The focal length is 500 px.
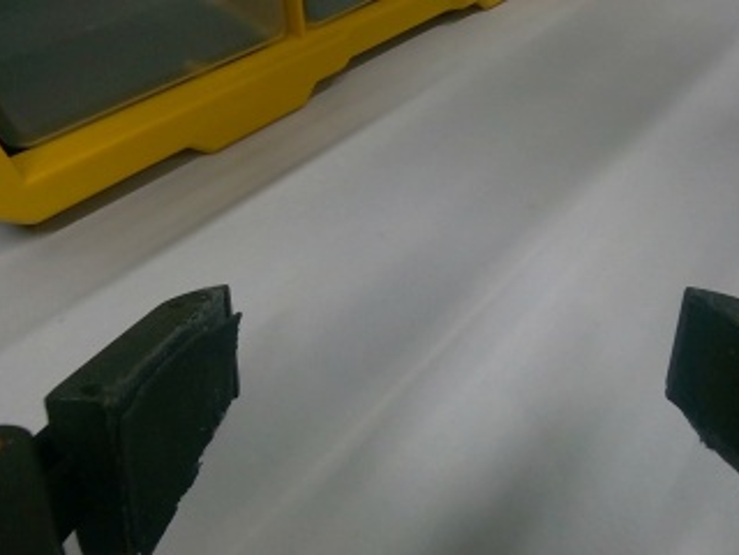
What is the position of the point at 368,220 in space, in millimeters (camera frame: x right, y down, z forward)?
(0, -21, 186)

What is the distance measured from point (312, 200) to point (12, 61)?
9.8cm

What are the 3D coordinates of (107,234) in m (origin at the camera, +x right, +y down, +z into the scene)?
(-0.092, -0.015, 0.184)

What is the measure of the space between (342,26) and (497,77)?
81mm

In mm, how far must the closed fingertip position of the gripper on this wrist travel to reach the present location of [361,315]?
53

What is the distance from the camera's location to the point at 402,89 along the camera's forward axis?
24.0cm

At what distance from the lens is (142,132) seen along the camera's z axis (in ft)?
0.594

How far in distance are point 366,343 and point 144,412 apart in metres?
0.091

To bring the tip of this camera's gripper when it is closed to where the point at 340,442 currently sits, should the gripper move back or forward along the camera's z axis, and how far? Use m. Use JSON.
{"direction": "forward", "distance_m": 0.023}

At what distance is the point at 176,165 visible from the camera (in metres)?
0.206

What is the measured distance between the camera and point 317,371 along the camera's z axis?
0.489 feet

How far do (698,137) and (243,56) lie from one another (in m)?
0.203

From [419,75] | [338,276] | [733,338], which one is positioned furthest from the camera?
[419,75]

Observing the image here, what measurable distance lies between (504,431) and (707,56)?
257mm

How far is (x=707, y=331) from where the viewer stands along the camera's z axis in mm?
71

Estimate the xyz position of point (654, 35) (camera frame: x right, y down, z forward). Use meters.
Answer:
(0.165, -0.140, 0.276)

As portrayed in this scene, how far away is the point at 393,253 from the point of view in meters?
0.177

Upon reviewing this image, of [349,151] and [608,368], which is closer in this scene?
[608,368]

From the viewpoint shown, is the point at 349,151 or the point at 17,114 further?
the point at 349,151

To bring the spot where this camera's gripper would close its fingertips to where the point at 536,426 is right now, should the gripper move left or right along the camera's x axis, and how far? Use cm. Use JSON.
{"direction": "right", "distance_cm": 2.8}

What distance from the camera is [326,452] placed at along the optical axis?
134mm

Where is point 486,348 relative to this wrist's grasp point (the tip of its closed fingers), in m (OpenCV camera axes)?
(0.017, 0.014, 0.040)

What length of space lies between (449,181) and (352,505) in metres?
0.126

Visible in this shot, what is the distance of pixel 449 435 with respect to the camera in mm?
136

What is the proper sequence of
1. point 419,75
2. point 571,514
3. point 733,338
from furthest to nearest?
1. point 419,75
2. point 571,514
3. point 733,338

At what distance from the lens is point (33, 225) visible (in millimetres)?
187

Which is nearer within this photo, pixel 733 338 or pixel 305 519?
pixel 733 338
